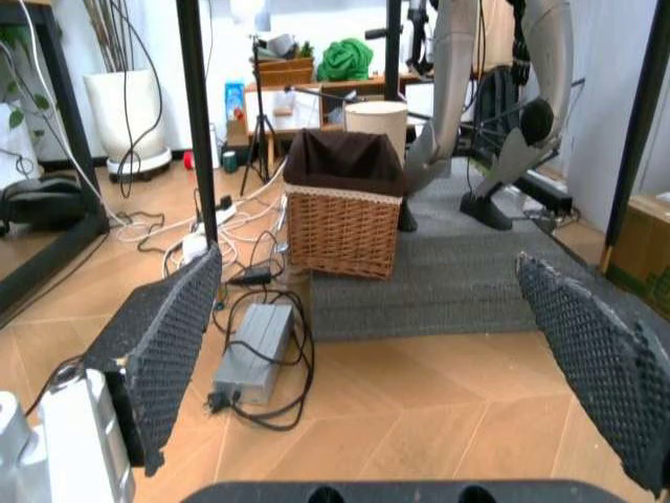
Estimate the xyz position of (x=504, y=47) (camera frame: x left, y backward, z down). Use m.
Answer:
(-1.052, -2.094, -0.920)

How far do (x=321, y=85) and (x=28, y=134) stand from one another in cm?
183.7

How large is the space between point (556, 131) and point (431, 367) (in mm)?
603

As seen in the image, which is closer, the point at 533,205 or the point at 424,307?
the point at 424,307

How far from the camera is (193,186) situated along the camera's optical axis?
2048mm

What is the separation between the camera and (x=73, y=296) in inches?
46.36

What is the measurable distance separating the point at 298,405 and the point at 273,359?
0.102 m

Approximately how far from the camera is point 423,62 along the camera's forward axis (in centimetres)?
102.3

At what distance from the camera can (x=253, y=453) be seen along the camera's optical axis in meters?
0.698

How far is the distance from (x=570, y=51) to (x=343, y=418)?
2.990 feet

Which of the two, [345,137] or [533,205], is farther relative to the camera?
[533,205]

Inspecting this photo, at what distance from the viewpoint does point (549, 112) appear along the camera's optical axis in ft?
3.030

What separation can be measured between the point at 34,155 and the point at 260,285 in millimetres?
1976

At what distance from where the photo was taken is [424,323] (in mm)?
931

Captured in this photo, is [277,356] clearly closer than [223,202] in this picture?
Yes

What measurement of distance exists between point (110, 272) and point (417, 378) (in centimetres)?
117.4

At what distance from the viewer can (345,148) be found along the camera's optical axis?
3.987 feet

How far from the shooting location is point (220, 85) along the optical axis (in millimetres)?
2407

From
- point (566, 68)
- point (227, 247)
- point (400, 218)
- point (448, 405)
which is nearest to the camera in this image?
point (448, 405)

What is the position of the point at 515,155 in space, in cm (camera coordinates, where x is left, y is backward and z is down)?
(-56.0, -104.3, -21.0)

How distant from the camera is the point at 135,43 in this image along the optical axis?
2.263 metres

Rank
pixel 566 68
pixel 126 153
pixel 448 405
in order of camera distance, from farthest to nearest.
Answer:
pixel 126 153
pixel 566 68
pixel 448 405

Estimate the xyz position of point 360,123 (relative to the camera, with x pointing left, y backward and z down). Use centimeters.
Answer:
(-9.9, -125.3, -34.2)
